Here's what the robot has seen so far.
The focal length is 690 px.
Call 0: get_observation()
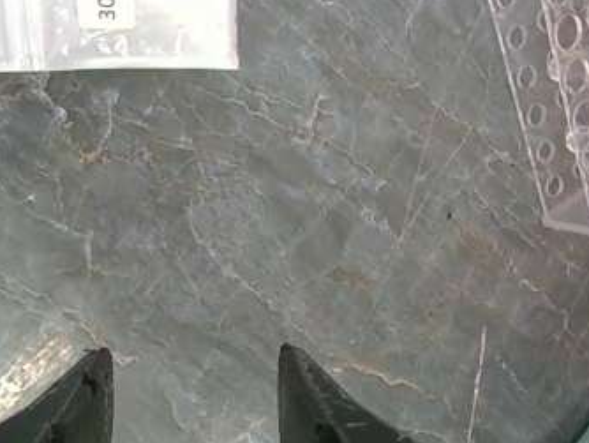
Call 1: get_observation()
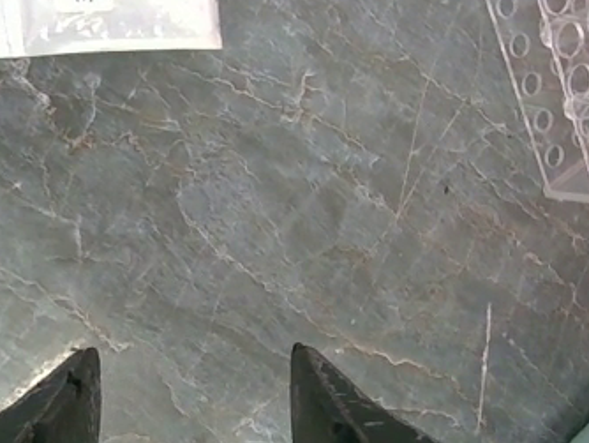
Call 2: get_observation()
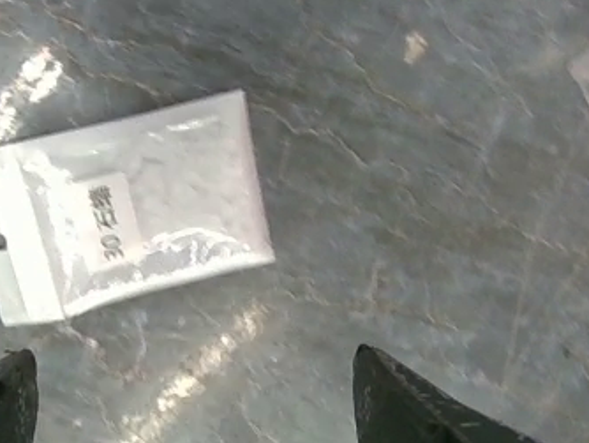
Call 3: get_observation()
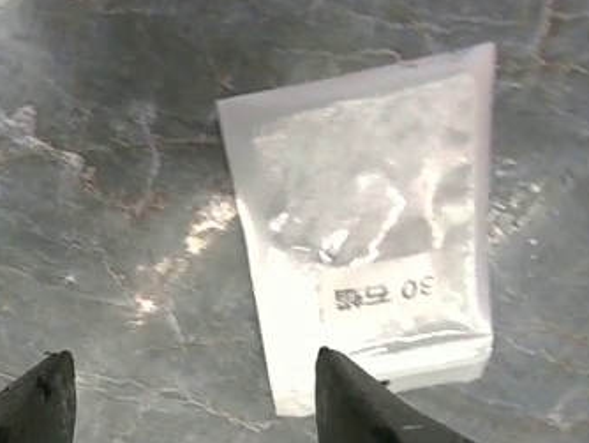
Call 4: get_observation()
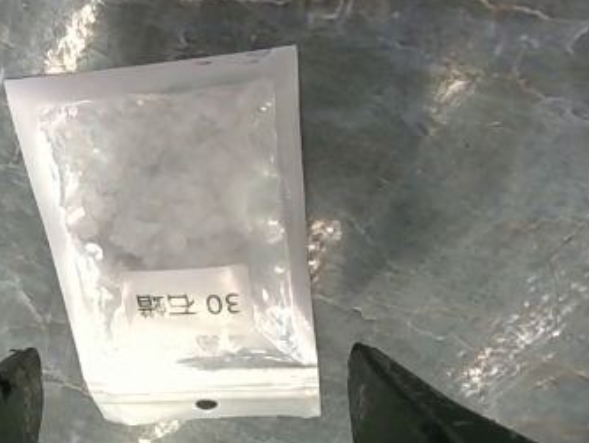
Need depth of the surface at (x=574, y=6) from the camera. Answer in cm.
Estimated at 13.4 cm.
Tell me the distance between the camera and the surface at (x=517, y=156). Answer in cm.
Around 14.7 cm.
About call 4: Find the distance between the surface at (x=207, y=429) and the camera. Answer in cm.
The depth is 18.6 cm.
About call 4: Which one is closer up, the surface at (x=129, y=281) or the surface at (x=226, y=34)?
The surface at (x=226, y=34) is nearer.
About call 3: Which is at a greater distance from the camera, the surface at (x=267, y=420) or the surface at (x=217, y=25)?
The surface at (x=267, y=420) is the farther one.
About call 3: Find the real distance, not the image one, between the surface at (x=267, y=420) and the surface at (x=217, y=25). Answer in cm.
That's roughly 11.3 cm.
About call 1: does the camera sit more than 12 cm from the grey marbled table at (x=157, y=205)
yes
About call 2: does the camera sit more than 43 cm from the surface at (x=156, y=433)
no
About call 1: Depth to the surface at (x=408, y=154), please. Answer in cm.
Around 31.7 cm.
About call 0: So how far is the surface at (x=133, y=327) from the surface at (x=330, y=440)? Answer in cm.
Best guess: 18.3 cm.
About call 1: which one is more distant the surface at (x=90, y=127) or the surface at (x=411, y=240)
The surface at (x=411, y=240) sits farther back.
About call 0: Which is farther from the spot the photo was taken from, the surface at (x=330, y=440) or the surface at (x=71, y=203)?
The surface at (x=71, y=203) lies farther out.
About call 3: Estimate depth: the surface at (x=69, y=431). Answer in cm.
It's roughly 13.4 cm from the lens.
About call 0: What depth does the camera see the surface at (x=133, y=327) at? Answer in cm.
Somewhere near 26.4 cm.
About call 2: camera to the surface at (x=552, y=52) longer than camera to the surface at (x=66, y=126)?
yes
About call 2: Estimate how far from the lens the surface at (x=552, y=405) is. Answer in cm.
Depth: 28.7 cm.
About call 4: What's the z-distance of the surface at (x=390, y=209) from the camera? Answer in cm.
I'd estimate 15.3 cm.
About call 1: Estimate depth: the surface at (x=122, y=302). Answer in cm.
Around 26.1 cm.
